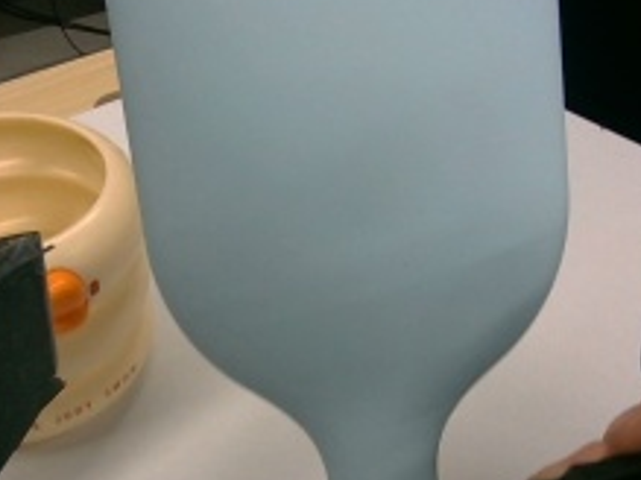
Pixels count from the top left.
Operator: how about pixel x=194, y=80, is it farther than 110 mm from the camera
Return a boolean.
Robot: False
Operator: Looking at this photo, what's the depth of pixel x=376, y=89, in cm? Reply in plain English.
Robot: From where the picture was taken, pixel x=376, y=89 is about 7.7 cm away.
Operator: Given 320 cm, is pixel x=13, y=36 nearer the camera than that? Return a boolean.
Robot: True
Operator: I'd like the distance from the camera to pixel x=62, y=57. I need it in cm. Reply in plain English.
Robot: In this image, the depth of pixel x=62, y=57 is roughly 175.3 cm.
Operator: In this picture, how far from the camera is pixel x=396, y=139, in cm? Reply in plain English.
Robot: Along the camera's viewing axis, pixel x=396, y=139 is 8.0 cm out.
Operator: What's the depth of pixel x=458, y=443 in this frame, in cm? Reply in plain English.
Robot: Along the camera's viewing axis, pixel x=458, y=443 is 28.5 cm out.
